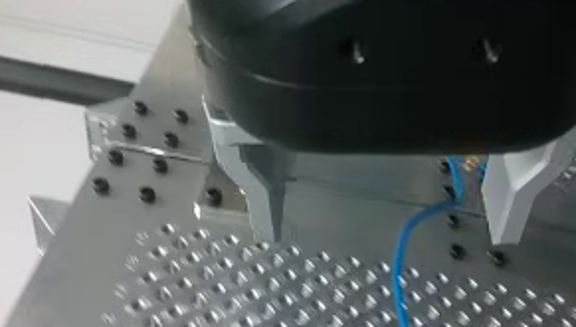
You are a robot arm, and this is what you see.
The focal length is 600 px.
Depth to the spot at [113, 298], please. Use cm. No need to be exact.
~34 cm.
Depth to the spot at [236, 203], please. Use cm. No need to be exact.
~41 cm.
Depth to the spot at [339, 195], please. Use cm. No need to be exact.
~44 cm.
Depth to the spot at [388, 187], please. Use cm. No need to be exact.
~45 cm.
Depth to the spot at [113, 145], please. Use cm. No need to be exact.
~44 cm.
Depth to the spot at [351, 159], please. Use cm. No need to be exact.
~47 cm.
